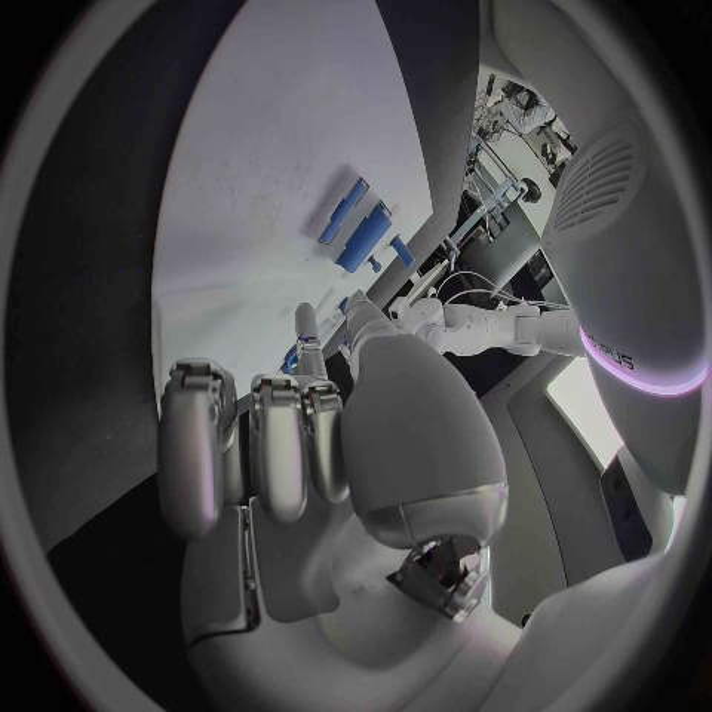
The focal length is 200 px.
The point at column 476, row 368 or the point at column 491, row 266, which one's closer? point at column 491, row 266
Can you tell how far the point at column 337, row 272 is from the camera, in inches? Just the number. 9.9
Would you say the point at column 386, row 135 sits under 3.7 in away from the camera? No.
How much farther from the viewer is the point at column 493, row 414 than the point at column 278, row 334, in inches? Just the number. 81.6
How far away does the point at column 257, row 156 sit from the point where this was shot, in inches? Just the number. 3.0
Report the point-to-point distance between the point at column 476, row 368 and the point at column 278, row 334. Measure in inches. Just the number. 133.6
